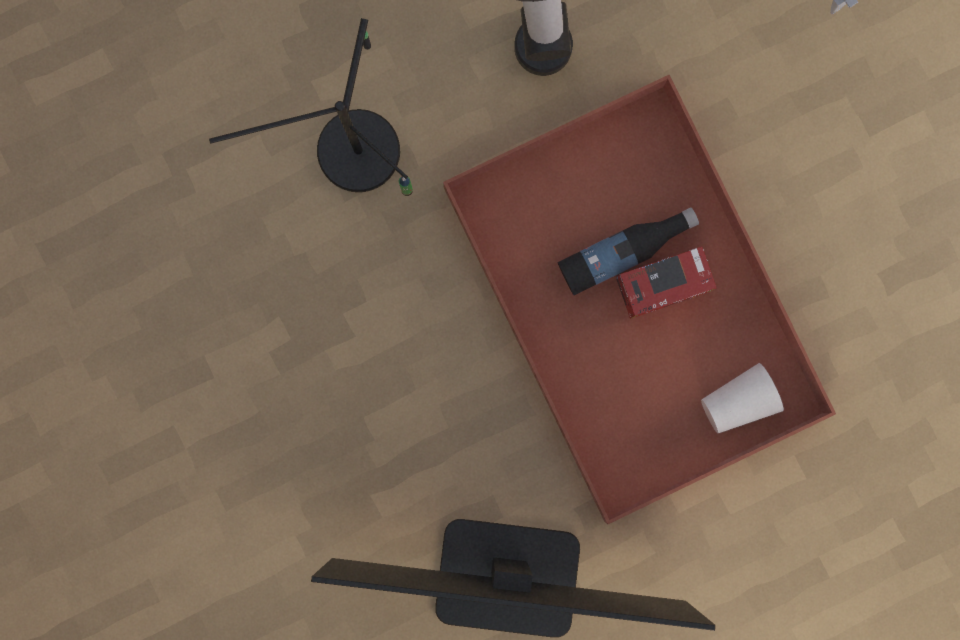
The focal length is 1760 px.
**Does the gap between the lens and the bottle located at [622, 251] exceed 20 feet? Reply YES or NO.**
NO

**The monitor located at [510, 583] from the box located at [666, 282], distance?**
1.8 feet

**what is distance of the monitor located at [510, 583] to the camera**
8.4 feet

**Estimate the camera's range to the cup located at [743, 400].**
9.1 feet

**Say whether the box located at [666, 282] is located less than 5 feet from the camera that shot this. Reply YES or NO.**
NO

